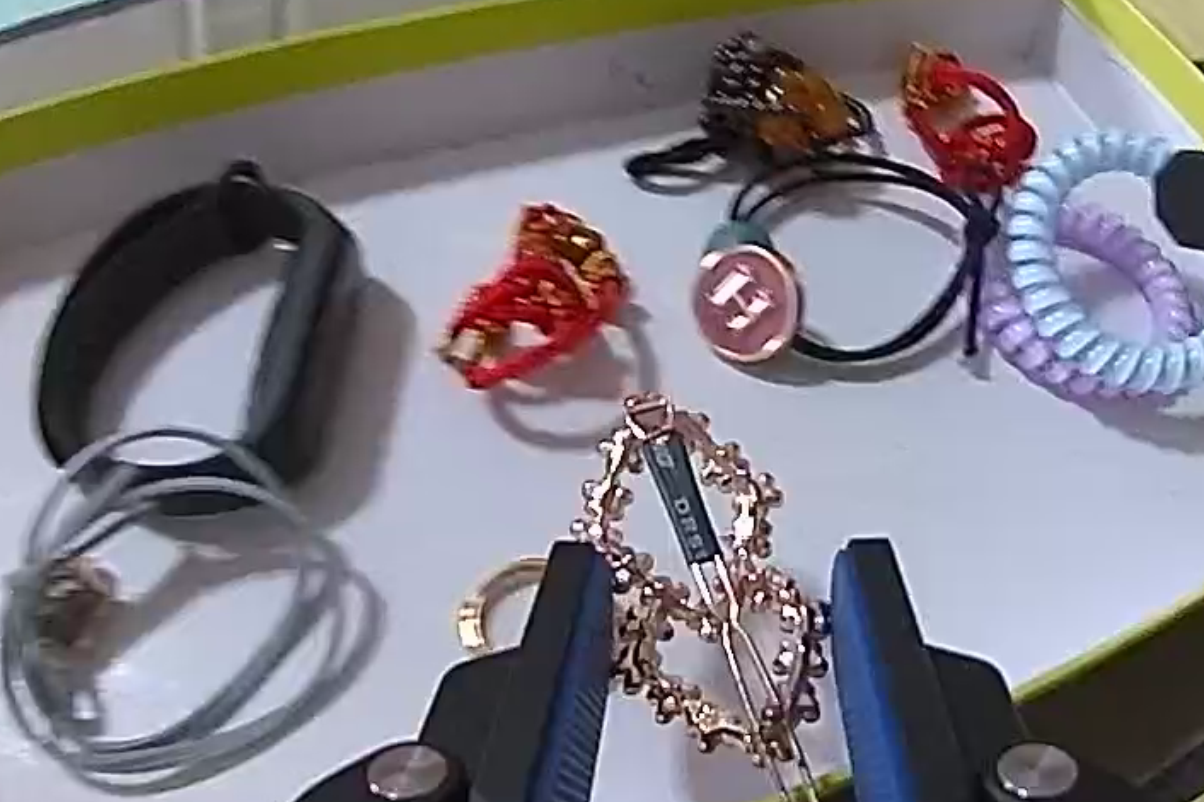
Does the round pink charm at (742, 297) span less than 0.3 inches in width? Answer: Nope
Direction in the image for moving the shallow lime-green cardboard tray at (638, 4) to the round pink charm at (742, 297)? Answer up or down. Answer: down
